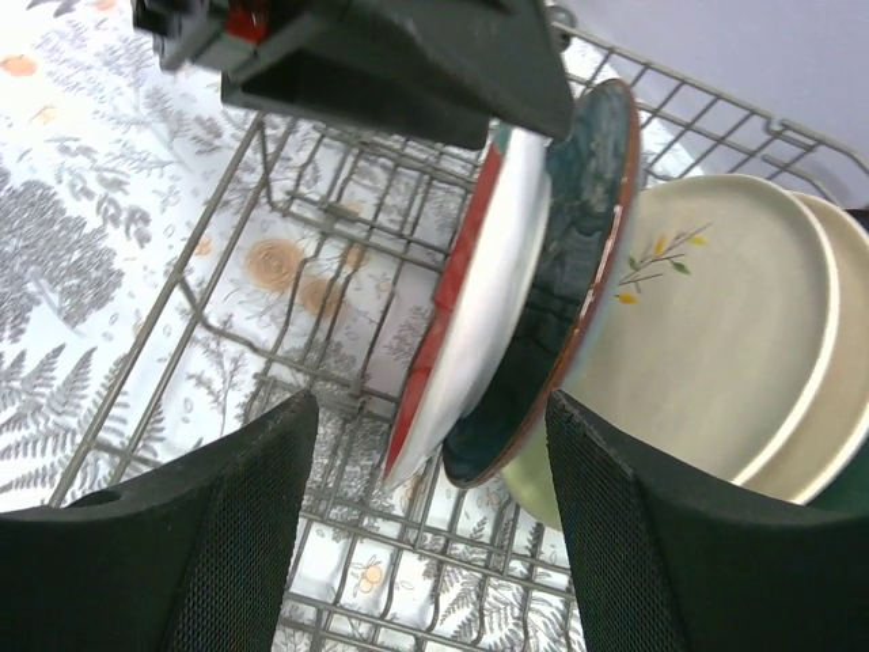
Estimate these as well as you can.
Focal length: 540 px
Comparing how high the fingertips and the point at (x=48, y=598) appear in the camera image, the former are higher.
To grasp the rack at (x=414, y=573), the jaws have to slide left.
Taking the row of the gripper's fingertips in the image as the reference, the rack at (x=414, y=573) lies below it.
